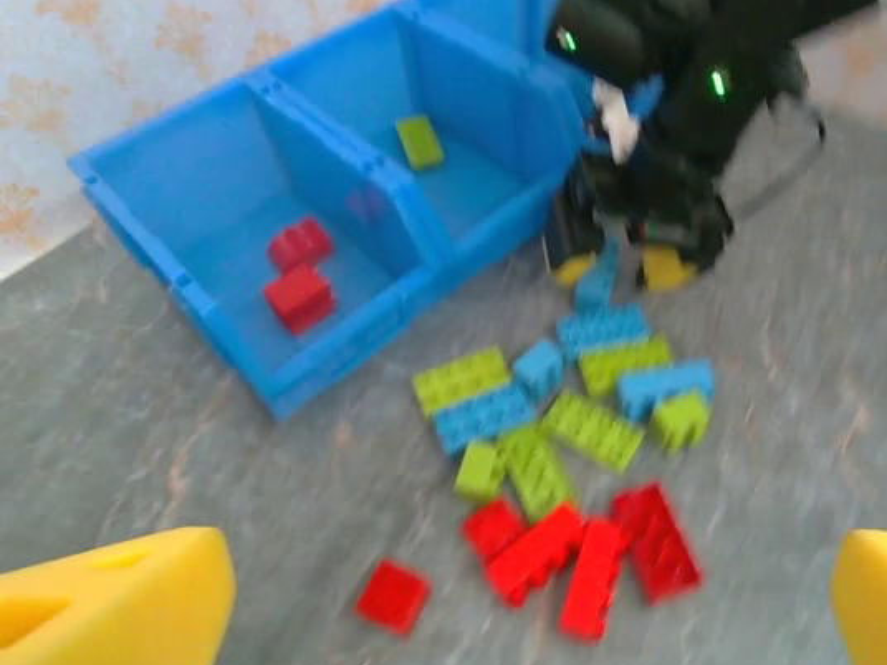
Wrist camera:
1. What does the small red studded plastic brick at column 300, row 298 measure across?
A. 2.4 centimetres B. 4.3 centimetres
B. 4.3 centimetres
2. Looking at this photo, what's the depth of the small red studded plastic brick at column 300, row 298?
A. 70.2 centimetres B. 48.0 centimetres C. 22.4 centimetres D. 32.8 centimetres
B. 48.0 centimetres
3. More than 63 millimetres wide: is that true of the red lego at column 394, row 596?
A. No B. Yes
A. No
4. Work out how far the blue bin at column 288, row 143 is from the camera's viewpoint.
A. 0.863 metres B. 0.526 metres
B. 0.526 metres
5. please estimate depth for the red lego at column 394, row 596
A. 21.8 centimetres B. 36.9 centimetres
B. 36.9 centimetres
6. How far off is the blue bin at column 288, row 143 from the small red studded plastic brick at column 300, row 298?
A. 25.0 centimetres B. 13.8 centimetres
B. 13.8 centimetres
